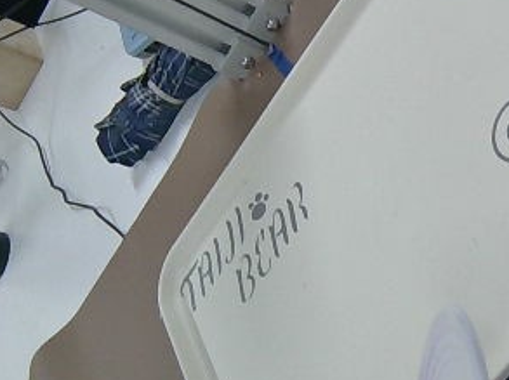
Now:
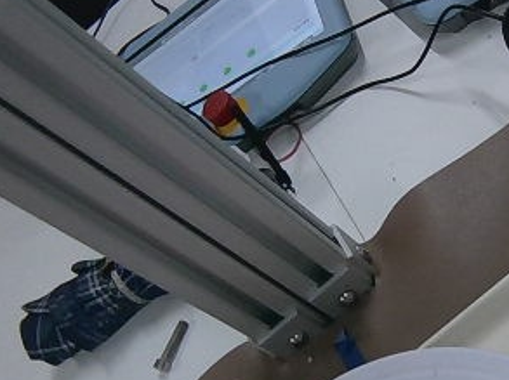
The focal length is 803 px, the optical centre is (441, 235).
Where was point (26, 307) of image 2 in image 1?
[97, 126]
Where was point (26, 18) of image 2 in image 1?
out of view
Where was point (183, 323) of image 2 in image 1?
hidden
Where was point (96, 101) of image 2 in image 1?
out of view
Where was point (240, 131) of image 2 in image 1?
out of view
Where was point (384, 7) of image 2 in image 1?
out of view
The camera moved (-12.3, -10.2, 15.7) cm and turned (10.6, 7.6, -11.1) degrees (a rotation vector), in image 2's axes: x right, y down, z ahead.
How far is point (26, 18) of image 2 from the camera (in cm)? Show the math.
Match in image 1: out of view, so can't triangulate
Estimated depth ≈ 26.0 cm
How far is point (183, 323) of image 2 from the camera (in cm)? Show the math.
Match in image 1: hidden, so can't triangulate
Estimated depth ≈ 63.0 cm
